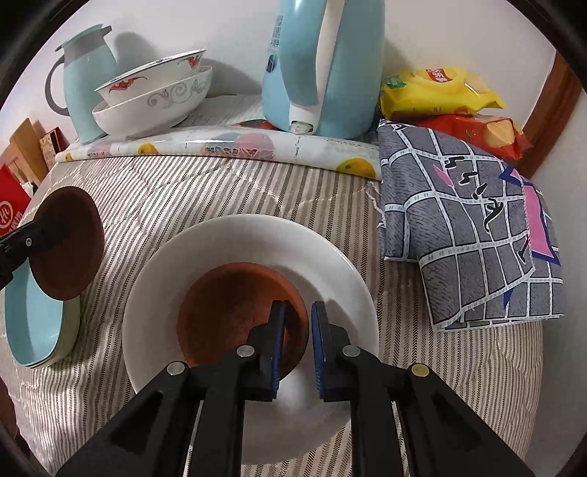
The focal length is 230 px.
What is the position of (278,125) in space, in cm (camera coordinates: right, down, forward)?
(-2.3, -14.6, 23.4)

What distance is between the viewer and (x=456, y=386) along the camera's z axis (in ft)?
0.417

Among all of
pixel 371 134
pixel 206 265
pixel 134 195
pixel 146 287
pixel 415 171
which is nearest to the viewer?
pixel 146 287

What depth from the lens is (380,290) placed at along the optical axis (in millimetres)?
166

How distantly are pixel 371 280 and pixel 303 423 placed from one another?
0.384 feet

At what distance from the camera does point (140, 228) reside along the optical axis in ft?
0.592

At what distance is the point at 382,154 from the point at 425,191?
61mm

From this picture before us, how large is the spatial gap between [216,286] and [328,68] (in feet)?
0.681

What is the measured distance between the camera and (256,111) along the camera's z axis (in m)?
0.283

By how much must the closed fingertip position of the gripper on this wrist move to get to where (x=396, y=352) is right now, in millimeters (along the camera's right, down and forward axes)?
(71, 38, 13)

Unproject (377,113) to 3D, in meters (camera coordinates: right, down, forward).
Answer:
(0.101, -0.174, 0.236)

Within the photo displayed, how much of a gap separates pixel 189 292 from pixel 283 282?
2.10 inches

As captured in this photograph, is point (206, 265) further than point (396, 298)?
No

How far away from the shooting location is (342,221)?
0.194 m

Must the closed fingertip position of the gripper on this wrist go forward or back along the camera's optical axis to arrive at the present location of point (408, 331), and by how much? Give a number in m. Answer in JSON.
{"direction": "forward", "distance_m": 0.021}

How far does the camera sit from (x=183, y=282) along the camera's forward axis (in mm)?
115

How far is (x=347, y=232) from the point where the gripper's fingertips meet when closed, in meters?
0.089

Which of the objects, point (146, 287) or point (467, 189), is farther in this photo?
point (467, 189)

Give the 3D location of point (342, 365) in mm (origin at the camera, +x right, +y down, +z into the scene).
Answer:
(16, 42, 74)

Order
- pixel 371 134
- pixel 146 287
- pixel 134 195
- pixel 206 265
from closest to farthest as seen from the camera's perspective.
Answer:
pixel 146 287
pixel 206 265
pixel 134 195
pixel 371 134

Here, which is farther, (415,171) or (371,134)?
(371,134)

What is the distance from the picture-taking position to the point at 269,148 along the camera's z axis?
0.204m

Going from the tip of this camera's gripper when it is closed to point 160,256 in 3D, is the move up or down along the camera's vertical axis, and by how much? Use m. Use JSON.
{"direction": "up", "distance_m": 0.033}

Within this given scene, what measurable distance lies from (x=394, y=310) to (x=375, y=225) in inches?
3.07

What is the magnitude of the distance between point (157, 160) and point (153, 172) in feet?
0.069

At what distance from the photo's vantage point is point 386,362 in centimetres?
13.9

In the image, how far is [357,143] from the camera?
7.99 inches
